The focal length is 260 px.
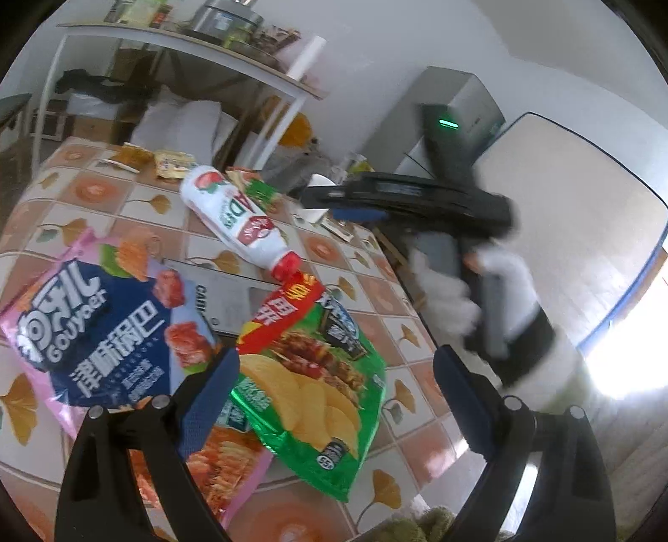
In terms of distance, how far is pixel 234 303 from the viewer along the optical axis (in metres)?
0.246

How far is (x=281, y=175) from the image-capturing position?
1.385 meters

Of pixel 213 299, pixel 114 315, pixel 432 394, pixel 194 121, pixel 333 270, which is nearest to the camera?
pixel 114 315

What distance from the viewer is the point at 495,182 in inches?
58.39

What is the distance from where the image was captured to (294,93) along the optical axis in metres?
0.714

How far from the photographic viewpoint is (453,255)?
204 millimetres

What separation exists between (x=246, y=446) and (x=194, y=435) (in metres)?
0.097

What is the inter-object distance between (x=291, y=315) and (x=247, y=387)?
74 millimetres

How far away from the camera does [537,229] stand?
118.7cm

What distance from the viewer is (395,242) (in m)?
1.089

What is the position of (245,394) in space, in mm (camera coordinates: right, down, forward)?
(-58, 80, 148)

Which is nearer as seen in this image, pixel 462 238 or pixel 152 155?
pixel 462 238

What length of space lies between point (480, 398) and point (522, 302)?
0.554 feet

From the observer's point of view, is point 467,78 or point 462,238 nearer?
point 462,238

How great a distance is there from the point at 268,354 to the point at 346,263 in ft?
1.081

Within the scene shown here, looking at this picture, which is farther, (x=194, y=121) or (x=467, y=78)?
(x=467, y=78)

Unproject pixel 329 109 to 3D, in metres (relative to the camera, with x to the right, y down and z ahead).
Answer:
(-0.035, -1.323, 1.827)

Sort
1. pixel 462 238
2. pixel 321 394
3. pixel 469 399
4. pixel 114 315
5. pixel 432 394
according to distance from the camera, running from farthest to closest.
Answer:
1. pixel 432 394
2. pixel 462 238
3. pixel 321 394
4. pixel 114 315
5. pixel 469 399

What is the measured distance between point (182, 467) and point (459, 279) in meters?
0.221

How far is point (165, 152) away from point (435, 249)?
1.487ft

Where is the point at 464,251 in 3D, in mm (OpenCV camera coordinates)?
(110, -17, 199)

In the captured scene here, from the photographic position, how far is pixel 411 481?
196 millimetres

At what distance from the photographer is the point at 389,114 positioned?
6.346 feet
